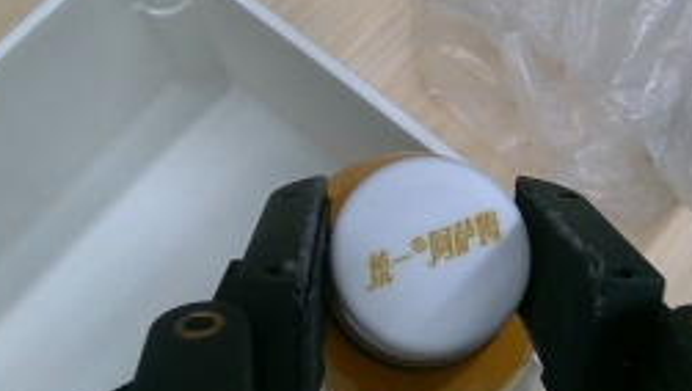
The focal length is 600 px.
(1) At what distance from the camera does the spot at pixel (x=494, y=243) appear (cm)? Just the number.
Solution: 9.0
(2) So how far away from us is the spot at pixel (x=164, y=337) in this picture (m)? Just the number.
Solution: 0.068
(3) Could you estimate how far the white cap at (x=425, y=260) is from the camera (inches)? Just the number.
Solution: 3.5
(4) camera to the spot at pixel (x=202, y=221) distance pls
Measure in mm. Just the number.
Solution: 259
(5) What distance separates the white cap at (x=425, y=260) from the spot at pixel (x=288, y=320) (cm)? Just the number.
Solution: 2.4
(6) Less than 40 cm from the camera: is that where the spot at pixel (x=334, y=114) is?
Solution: yes
